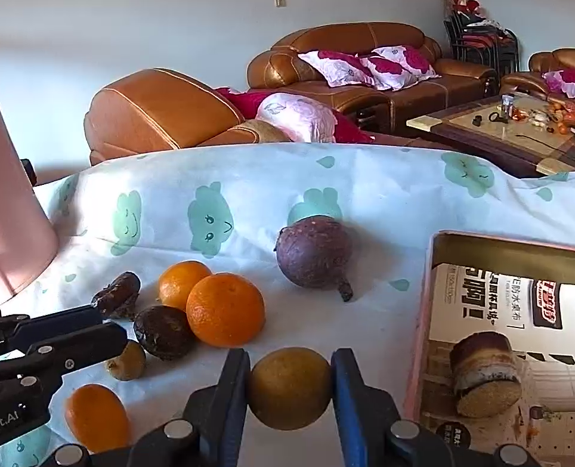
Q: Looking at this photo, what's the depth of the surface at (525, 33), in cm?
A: The surface at (525, 33) appears at a camera distance of 297.6 cm.
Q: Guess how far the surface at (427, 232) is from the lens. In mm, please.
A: Looking through the camera, the surface at (427, 232) is about 241 mm away.
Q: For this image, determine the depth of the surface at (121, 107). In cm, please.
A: The surface at (121, 107) lies at roughly 118.7 cm from the camera.
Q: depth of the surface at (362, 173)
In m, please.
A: From where the picture was taken, the surface at (362, 173) is about 0.269 m away.
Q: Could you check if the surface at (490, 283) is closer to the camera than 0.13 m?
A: no
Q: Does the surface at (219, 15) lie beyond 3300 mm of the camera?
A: no
